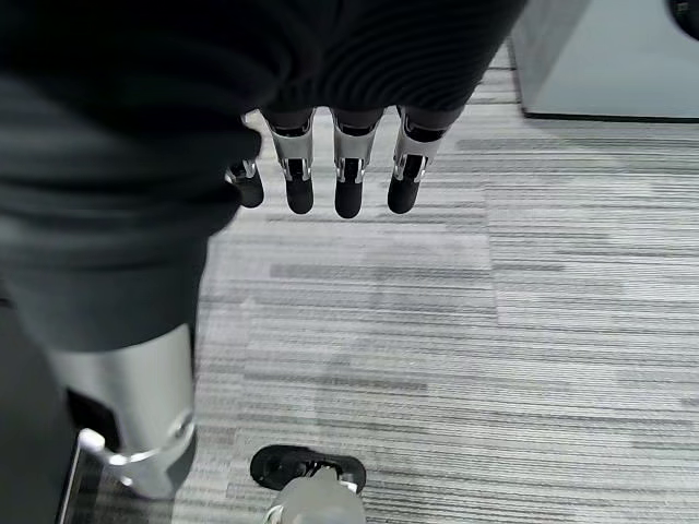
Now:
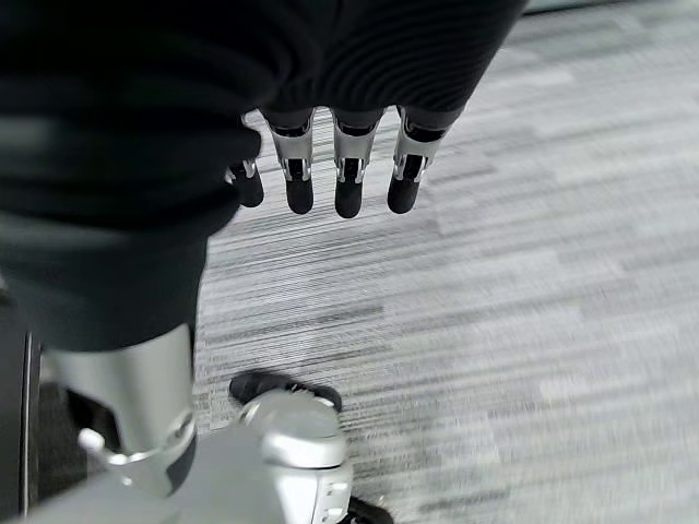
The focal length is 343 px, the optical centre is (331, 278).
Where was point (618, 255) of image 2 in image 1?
[679, 389]
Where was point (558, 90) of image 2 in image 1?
[644, 202]
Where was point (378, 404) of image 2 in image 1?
[404, 489]
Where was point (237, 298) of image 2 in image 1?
[281, 339]
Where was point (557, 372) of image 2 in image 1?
[596, 500]
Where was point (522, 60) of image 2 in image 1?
[612, 164]
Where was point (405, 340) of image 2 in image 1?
[444, 426]
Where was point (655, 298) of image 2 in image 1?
out of view
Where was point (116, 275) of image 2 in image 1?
on the gripper
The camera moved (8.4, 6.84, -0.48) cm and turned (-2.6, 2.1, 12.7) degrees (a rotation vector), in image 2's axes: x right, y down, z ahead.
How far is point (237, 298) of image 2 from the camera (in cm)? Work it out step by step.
In image 1: (281, 339)
Lens distortion: small
Without the rotation = (281, 339) rotated by (2.6, -2.1, -12.7) degrees = (282, 334)
Shift in x = 282 - 237 = 45 px
Pixels from centre = 282 - 331 = -49 px
Depth = (focal length * move right - pixels from centre * move ahead) / shift = (343 * 8.4 - (-49) * (-0.48)) / 45 = (2881.2 - 23.52) / 45 = 2857.68 / 45 = 63.5 cm
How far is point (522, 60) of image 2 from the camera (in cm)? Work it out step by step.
In image 1: (612, 164)
Lens distortion: small
Without the rotation = (612, 164) rotated by (2.6, -2.1, -12.7) degrees = (564, 92)
Shift in x = 564 - 522 = 42 px
Pixels from centre = 564 - 331 = 233 px
Depth = (focal length * move right - pixels from centre * move ahead) / shift = (343 * 8.4 - 233 * (-0.48)) / 42 = (2881.2 - (-111.84)) / 42 = 2993.04 / 42 = 71.3 cm
